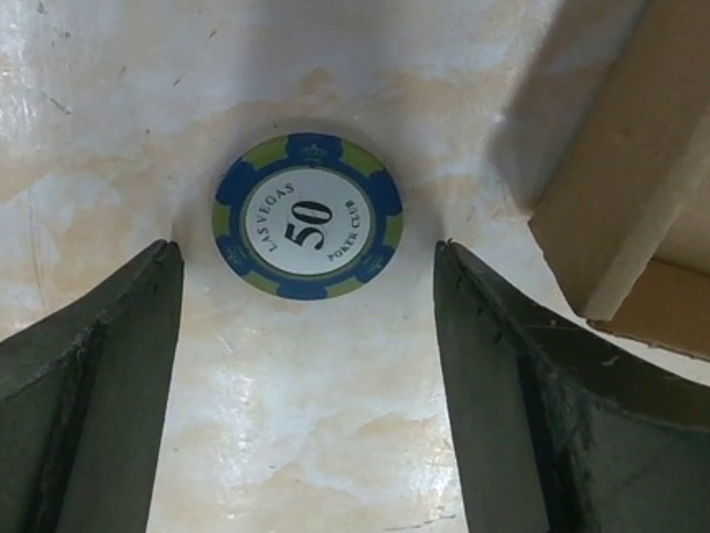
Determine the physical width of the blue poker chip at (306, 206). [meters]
Something like 0.040 m.
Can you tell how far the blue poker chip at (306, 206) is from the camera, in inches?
The camera is 5.8 in from the blue poker chip at (306, 206).
